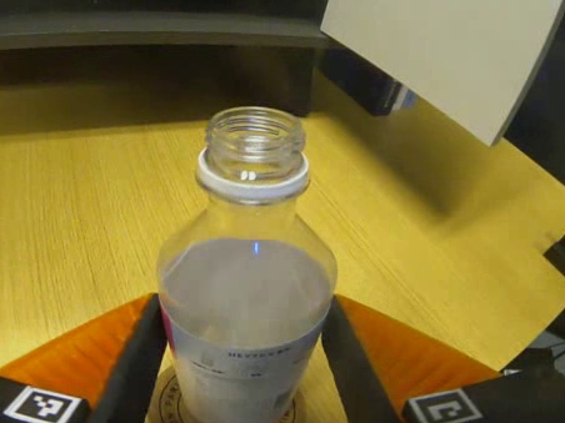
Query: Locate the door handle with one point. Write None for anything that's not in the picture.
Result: None
Query: Compute the depth of the bottle located at (246, 305) in camera coordinates. (Unit: inches)
Write None for anything that's not in the picture.
Result: 4 inches.
